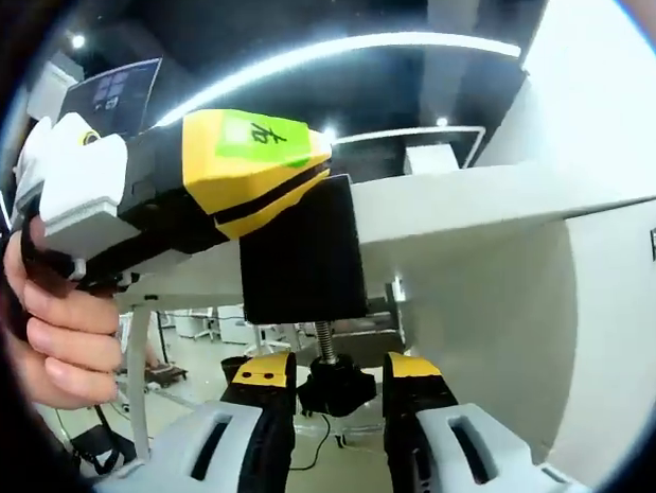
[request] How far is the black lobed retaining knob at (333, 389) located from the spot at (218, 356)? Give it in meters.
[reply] Approximately 2.464 meters.
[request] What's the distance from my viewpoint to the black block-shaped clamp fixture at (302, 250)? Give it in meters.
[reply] Approximately 0.084 meters.
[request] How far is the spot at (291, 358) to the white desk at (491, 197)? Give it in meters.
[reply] Approximately 0.114 meters.
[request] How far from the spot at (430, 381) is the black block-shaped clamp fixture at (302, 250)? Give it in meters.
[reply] Approximately 0.072 meters.
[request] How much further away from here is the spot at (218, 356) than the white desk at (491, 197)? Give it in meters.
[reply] Approximately 1.891 meters.
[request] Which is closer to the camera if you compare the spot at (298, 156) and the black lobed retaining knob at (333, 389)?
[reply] The spot at (298, 156).
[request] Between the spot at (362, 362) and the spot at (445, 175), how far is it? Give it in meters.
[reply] Approximately 0.916 meters.
